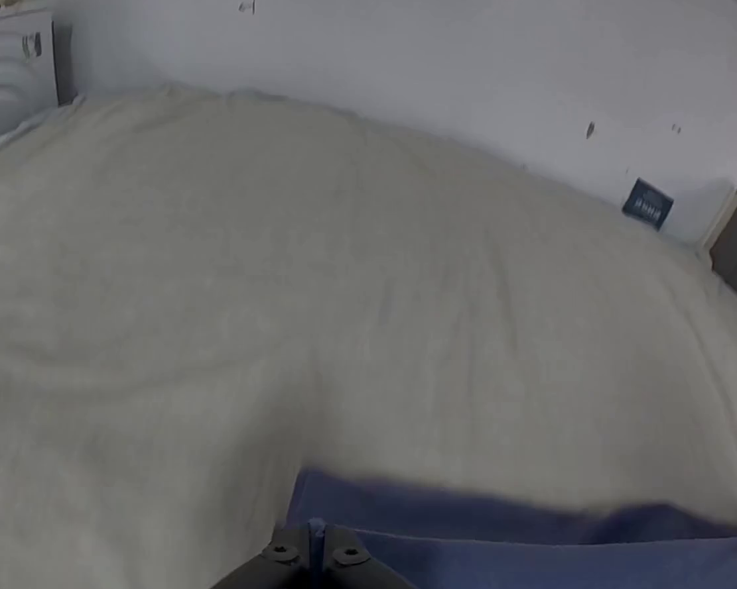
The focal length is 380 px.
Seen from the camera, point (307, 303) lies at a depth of 31cm.
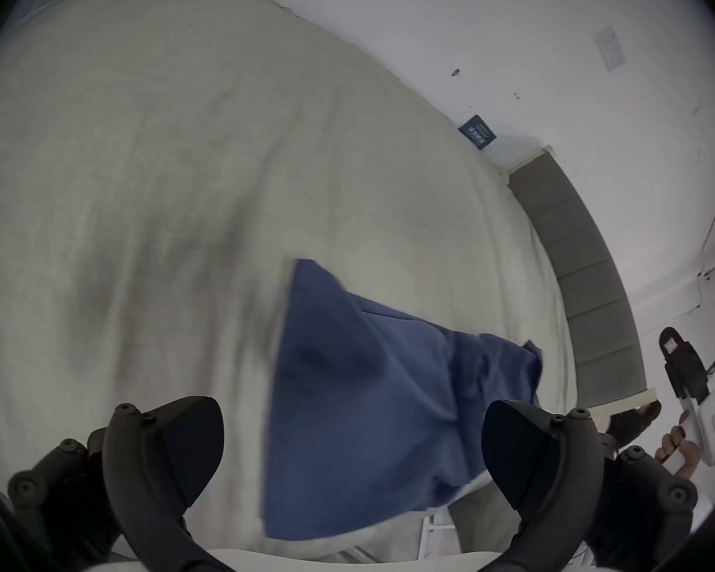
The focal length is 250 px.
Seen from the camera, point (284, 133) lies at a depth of 22cm.
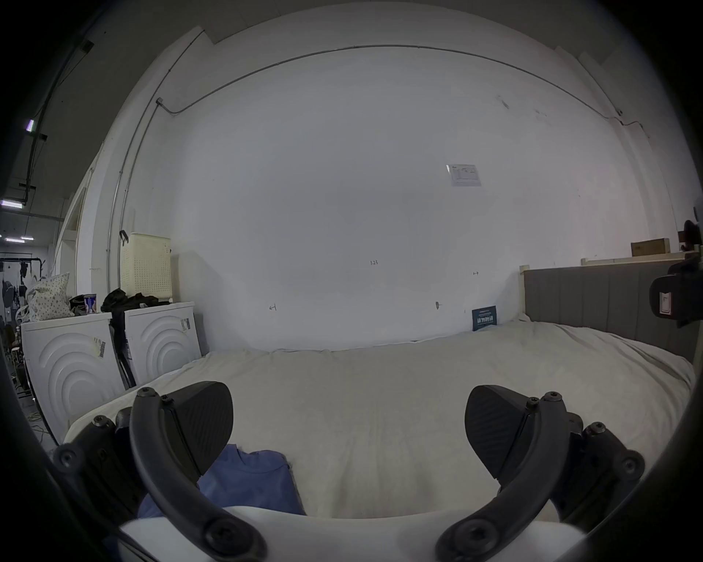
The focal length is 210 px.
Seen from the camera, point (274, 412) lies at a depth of 51cm.
